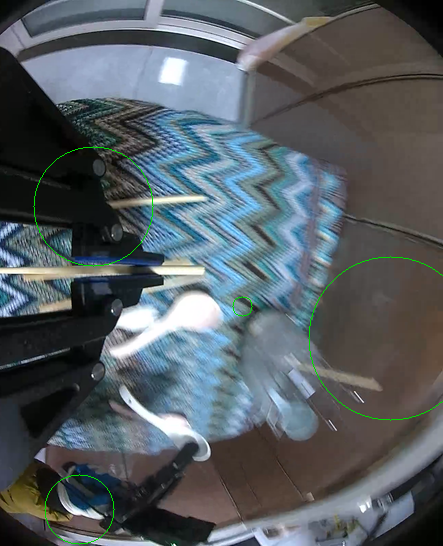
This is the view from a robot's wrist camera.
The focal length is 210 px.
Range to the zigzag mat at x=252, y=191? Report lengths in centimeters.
22.4
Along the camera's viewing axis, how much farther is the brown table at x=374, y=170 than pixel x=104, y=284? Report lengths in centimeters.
14.5
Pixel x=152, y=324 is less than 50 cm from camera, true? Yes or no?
yes
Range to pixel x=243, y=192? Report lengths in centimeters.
22.0
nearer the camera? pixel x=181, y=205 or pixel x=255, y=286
pixel x=181, y=205
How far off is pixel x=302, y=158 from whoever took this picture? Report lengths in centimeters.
23.3
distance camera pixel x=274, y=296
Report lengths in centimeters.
29.2
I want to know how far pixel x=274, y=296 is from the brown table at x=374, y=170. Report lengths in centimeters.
25.9
